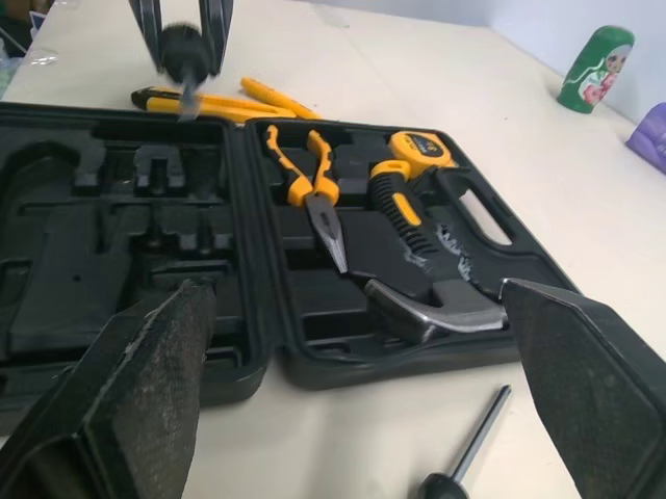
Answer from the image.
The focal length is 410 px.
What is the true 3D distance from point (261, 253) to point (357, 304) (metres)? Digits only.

0.060

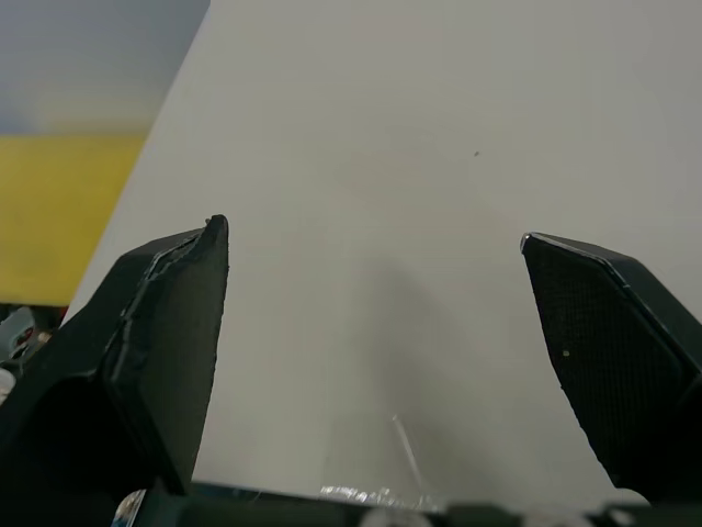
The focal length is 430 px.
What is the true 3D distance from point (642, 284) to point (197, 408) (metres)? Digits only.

0.075

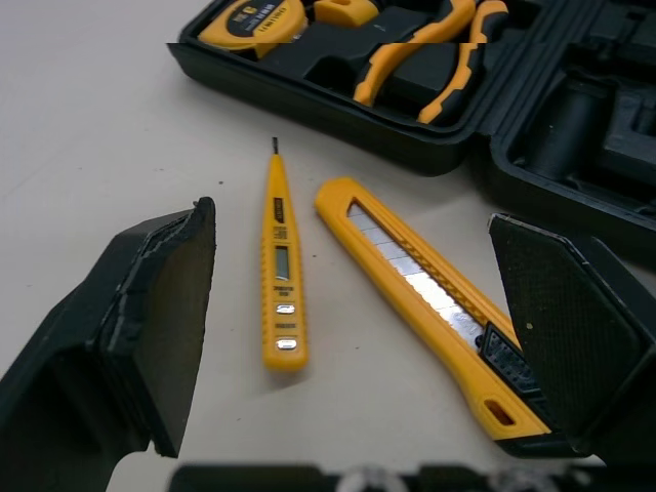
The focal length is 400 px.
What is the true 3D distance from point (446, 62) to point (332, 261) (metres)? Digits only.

0.129

